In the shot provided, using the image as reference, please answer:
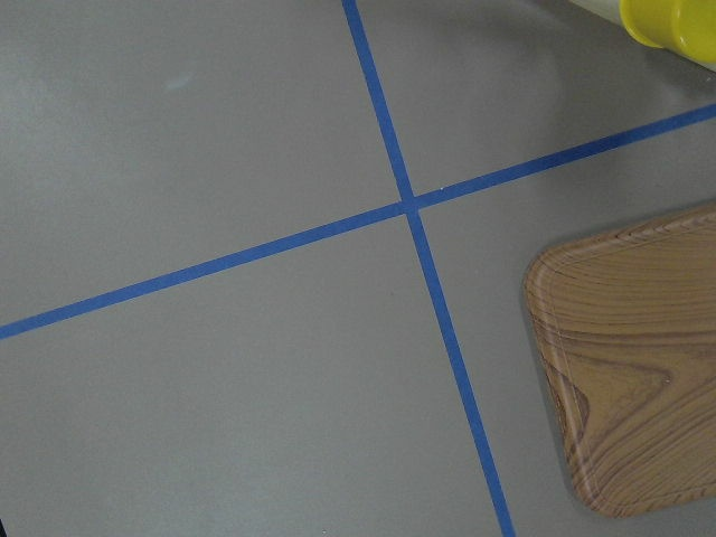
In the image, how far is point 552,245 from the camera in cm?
40.0

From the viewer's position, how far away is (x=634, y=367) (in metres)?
0.389

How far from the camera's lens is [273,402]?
0.416 meters

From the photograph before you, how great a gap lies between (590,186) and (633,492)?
0.237 meters

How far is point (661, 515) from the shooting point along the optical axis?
412mm

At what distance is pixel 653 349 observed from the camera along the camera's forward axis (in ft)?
1.272

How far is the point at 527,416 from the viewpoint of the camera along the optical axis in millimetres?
410

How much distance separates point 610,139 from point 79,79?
0.410m

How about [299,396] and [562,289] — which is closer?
[562,289]

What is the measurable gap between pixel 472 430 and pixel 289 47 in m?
0.330

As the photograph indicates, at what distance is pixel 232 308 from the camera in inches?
16.19

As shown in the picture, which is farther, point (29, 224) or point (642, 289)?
point (29, 224)

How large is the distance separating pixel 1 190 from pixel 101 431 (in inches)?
8.20

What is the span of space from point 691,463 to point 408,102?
350 mm

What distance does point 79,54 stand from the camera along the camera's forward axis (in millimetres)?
401

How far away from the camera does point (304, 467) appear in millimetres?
419

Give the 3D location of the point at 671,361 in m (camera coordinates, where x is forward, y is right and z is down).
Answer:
(0.388, 0.235, 0.068)

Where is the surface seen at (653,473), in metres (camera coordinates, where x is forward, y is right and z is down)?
(0.395, 0.226, 0.155)

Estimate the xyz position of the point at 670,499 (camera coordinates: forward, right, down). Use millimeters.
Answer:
(396, 240, 176)

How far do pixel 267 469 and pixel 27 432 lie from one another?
0.200 metres
